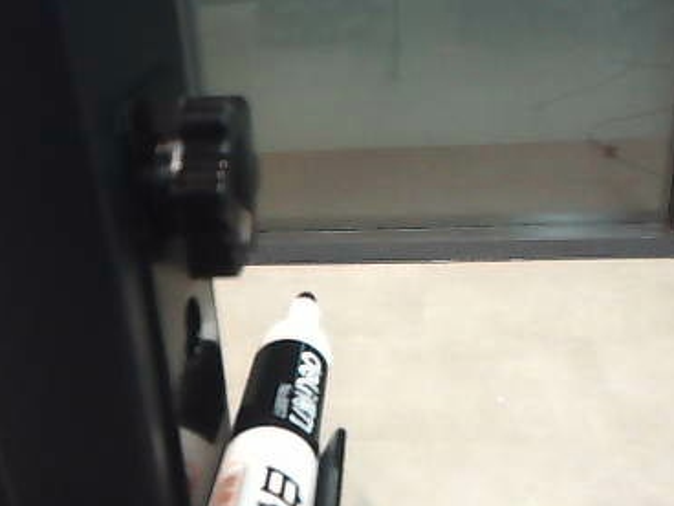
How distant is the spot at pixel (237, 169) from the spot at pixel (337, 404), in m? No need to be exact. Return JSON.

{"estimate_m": 1.4}

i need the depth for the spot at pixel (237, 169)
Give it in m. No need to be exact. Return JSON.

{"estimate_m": 0.1}

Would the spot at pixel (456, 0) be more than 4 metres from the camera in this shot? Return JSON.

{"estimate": false}

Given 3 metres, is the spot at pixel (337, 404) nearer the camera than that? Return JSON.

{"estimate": true}

